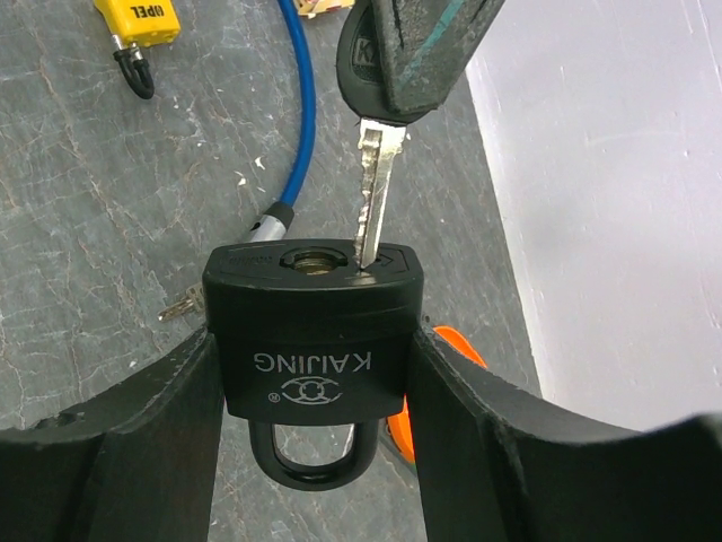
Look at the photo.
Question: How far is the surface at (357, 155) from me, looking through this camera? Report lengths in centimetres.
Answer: ~47.1 centimetres

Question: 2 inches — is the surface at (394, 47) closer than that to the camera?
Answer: no

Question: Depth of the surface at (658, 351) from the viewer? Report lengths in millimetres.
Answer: ~556 millimetres

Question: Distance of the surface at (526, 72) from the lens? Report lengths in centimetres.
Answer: ~62.2 centimetres

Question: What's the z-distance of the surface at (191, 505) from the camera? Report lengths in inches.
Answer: ~3.9 inches

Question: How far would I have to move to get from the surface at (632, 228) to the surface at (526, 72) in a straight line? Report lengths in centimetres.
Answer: ~22.9 centimetres

